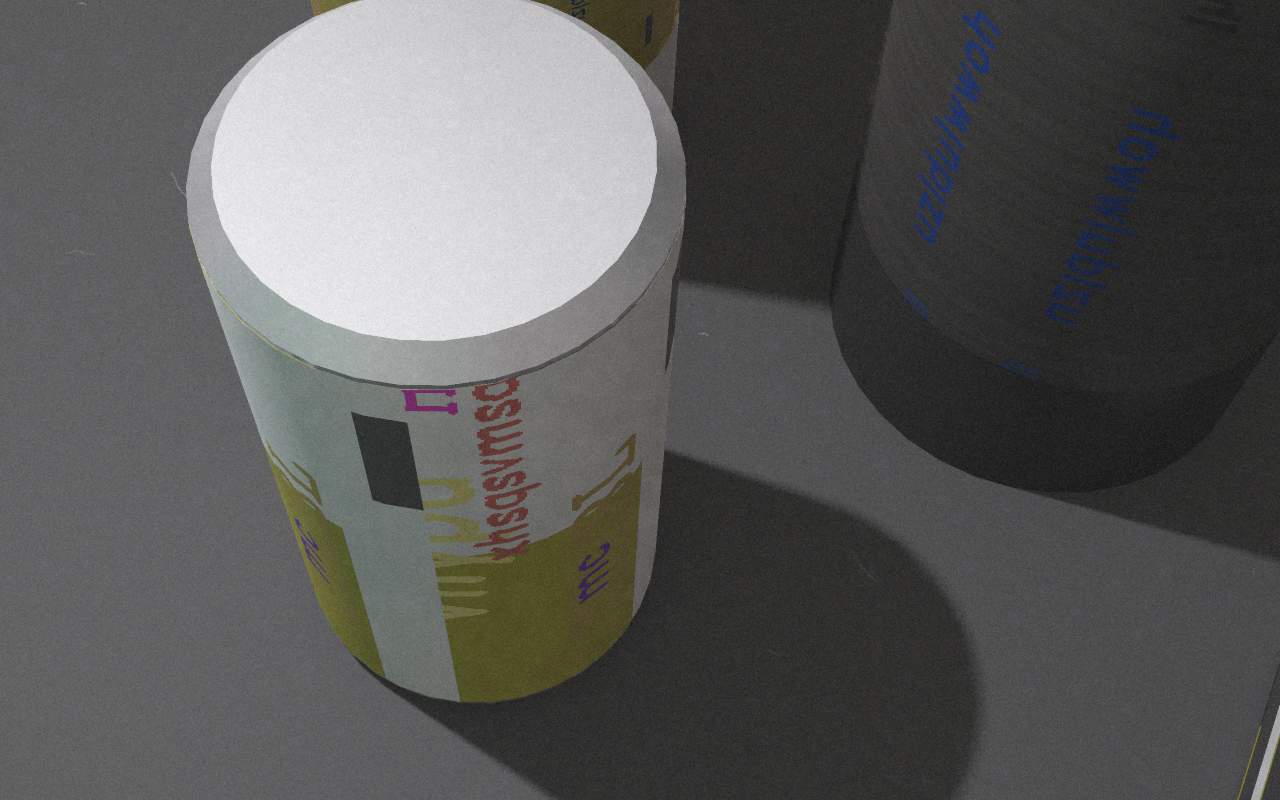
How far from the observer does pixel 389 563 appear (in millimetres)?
253

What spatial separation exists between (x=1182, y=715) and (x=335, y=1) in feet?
0.680

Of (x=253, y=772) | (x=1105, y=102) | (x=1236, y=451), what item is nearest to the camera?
(x=1105, y=102)

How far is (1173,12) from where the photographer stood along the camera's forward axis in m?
0.219

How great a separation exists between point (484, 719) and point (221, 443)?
0.079 metres

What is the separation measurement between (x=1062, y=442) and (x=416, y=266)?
15.4 centimetres

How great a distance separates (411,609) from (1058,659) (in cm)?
12.6

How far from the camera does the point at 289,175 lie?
0.215 metres

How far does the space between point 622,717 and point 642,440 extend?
77 mm

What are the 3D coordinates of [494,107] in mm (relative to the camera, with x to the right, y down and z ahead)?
(-19, -39, 221)

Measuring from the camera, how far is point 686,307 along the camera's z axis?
352 millimetres

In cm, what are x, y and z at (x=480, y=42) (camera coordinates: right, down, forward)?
(-2.2, -4.9, 22.7)

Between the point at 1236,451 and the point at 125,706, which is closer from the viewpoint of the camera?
the point at 125,706

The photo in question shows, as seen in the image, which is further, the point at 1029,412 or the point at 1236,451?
the point at 1236,451

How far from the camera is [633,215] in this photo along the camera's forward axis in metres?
0.213

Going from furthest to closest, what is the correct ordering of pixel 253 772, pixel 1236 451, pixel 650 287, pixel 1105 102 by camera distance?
pixel 1236 451 → pixel 253 772 → pixel 1105 102 → pixel 650 287

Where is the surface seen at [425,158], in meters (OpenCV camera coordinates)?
(-0.028, -0.032, 0.217)

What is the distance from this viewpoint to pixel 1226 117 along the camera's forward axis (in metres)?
0.233

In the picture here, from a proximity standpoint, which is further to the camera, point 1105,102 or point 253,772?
point 253,772

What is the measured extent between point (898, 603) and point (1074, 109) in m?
0.113

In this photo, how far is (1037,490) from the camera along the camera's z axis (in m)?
0.332

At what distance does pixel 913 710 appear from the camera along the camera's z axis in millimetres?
309

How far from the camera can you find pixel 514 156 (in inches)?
8.55
